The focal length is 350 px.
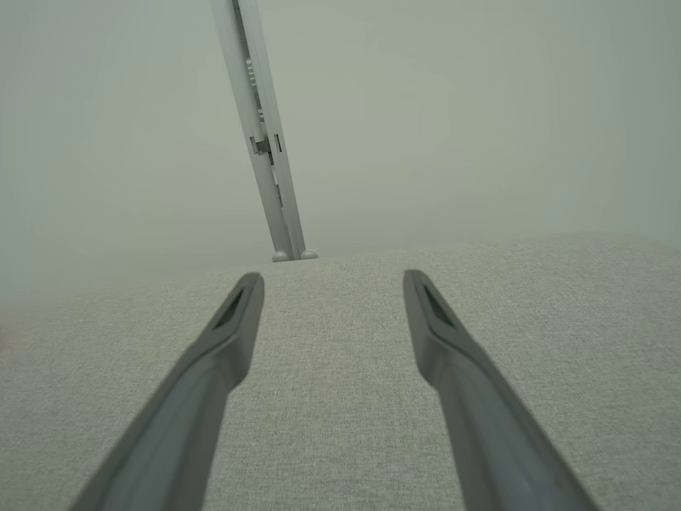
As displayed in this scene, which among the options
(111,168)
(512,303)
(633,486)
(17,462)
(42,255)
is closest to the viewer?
(633,486)

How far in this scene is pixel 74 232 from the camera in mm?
824

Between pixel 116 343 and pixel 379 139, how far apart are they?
1.858ft

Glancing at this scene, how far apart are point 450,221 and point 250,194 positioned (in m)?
0.44

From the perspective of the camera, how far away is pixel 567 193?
74.3 centimetres

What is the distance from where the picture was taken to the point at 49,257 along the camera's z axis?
86.0 cm

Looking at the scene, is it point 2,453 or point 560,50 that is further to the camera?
point 560,50

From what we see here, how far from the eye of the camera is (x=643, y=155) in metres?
0.70

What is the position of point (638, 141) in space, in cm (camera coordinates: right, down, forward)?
(57.7, -22.1, 69.2)

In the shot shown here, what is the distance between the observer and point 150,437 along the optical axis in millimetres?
57

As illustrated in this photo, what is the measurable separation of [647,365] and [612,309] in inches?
2.76

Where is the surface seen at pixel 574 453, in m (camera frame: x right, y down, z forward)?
(0.139, 0.118, 0.212)

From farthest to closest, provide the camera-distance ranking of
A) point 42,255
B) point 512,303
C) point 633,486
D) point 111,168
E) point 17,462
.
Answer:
point 42,255
point 111,168
point 512,303
point 17,462
point 633,486

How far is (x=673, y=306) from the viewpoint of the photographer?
1.042 ft

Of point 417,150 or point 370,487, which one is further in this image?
point 417,150

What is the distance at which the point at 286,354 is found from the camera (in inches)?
12.10

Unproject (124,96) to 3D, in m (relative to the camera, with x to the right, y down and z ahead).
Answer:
(-0.438, -0.324, 0.678)

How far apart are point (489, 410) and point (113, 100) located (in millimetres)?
860

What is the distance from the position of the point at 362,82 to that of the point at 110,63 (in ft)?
1.63

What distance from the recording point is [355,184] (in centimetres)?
74.1

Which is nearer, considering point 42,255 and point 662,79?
point 662,79

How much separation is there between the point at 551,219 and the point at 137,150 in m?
0.90

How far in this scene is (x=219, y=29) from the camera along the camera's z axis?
62.3cm
